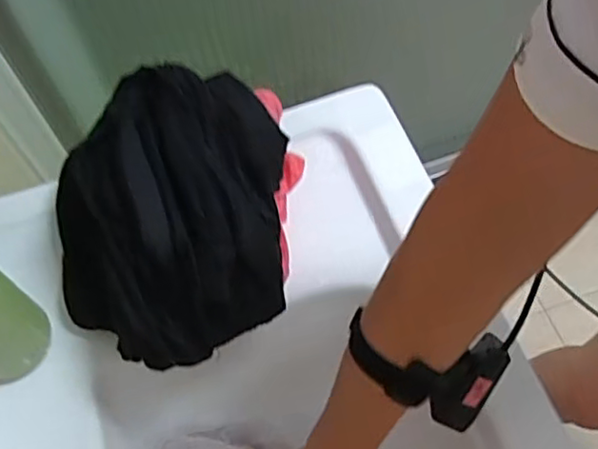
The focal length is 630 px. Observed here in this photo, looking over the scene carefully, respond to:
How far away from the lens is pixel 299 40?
3.722 ft

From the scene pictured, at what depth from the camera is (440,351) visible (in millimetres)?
398

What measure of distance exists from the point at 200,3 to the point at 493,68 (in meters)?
0.650

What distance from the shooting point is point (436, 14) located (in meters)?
1.173

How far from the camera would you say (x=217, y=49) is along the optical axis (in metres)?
1.091

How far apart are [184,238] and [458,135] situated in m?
1.119

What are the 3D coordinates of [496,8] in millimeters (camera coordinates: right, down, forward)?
(377, -413, 1194)

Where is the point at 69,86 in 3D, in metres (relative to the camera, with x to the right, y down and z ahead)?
(-0.351, -0.212, 0.959)

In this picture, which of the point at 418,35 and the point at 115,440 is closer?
the point at 115,440

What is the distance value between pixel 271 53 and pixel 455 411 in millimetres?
844

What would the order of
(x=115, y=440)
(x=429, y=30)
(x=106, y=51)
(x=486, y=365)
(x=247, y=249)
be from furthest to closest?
(x=429, y=30), (x=106, y=51), (x=115, y=440), (x=247, y=249), (x=486, y=365)

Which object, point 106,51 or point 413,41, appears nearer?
point 106,51

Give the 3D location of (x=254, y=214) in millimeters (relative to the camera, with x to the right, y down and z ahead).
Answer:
(-37, -8, 527)

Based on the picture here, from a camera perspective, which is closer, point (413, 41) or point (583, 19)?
point (583, 19)

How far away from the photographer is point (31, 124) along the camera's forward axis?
3.038 ft

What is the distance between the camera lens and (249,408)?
2.059 feet

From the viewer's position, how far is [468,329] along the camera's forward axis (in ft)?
1.281

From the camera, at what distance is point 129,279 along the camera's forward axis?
18.01 inches

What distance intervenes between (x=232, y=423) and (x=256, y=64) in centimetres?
72.0

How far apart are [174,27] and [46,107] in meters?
0.237

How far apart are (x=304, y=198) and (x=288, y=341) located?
14.1 centimetres

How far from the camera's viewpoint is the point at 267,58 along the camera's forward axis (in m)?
1.147

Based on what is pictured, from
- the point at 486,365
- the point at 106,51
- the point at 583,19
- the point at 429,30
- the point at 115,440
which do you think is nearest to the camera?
the point at 583,19
